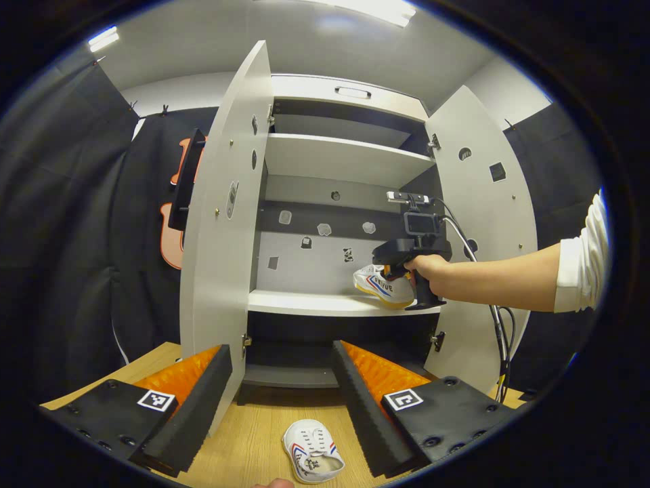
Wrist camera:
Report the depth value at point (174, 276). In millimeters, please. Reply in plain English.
I'd say 723 millimeters.
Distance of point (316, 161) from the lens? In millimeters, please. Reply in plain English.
Its depth is about 600 millimeters.
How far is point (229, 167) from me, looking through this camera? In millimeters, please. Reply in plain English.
Somewhere near 222 millimeters.
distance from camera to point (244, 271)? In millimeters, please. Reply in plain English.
I'd estimate 356 millimeters.
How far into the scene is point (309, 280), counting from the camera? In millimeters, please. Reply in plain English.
Approximately 697 millimeters.
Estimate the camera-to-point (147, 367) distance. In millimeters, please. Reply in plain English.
Around 417 millimeters.
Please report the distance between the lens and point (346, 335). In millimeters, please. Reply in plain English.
I'd say 685 millimeters.
